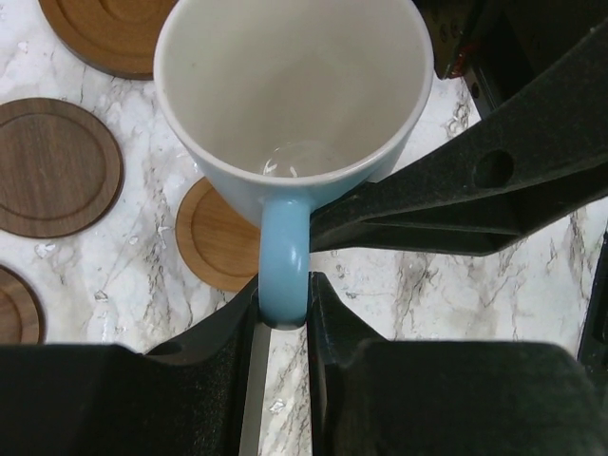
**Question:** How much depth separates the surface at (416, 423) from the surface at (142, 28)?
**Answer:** 224 mm

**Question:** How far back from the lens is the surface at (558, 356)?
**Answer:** 34 mm

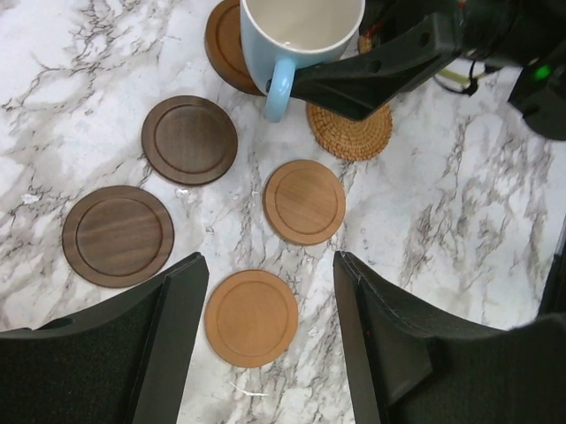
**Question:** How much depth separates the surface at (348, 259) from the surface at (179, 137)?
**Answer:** 198 mm

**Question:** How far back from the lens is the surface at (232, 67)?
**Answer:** 351 mm

